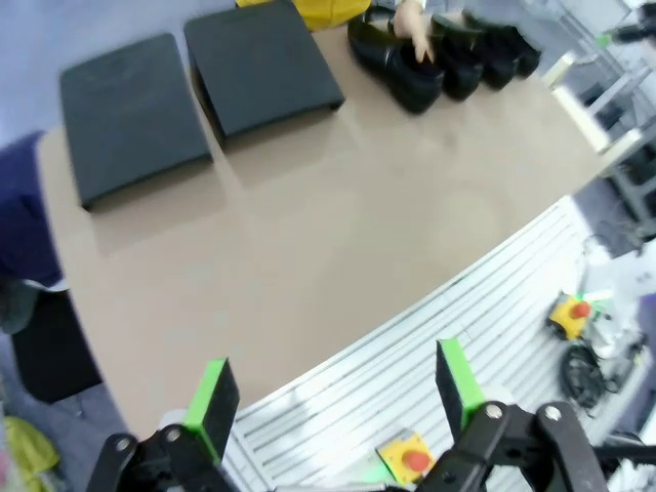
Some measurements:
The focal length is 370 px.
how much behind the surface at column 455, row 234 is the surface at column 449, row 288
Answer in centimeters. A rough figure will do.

about 12 cm

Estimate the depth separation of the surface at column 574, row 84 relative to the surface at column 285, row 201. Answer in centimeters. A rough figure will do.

about 182 cm

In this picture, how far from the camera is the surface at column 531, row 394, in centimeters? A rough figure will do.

about 70 cm

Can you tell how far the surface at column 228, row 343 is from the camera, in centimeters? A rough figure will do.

about 49 cm

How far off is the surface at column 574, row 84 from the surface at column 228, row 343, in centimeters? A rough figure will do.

about 324 cm

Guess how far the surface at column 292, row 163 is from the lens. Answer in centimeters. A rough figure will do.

about 60 cm

